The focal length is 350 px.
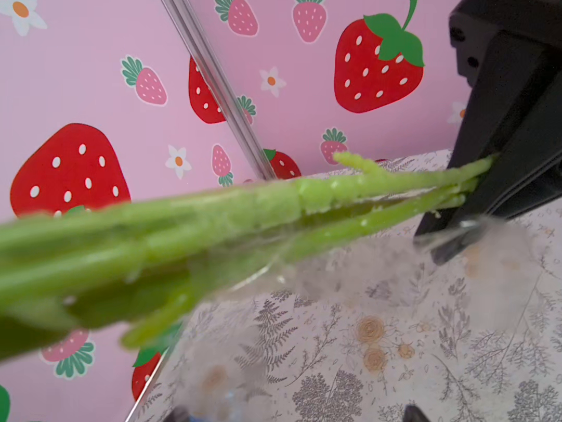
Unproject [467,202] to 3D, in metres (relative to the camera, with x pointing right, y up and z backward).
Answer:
(0.065, 0.002, -0.118)

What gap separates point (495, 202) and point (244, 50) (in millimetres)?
708

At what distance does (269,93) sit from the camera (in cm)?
77.4

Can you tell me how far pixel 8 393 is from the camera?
0.418 metres

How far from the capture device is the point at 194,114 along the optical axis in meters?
0.742

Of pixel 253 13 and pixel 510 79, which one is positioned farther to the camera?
pixel 253 13

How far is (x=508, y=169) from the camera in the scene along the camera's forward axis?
0.111 m

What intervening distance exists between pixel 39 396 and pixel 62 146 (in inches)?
12.02

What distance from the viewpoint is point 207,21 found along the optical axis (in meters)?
0.723

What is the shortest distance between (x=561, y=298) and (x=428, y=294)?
141 mm

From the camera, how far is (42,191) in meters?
0.482

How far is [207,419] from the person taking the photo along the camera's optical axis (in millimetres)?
468

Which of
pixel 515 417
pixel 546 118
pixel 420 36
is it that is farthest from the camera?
pixel 420 36

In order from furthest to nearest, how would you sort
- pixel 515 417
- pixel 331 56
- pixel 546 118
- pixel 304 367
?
pixel 331 56, pixel 304 367, pixel 515 417, pixel 546 118

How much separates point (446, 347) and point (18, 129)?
0.584 metres

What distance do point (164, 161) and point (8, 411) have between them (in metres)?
0.399

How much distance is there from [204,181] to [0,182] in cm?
34.8

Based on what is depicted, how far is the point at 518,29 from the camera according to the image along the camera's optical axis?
11.3cm

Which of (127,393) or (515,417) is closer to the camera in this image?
(515,417)

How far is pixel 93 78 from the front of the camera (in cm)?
56.5

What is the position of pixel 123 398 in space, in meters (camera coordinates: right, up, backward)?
(-0.231, -0.261, -0.526)

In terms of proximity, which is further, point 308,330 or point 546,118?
point 308,330

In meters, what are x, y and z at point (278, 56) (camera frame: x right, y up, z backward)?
(-0.003, 0.292, -0.718)
